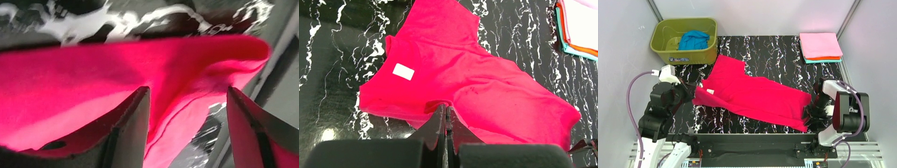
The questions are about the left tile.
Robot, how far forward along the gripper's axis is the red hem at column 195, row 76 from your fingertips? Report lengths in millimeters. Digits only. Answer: 14
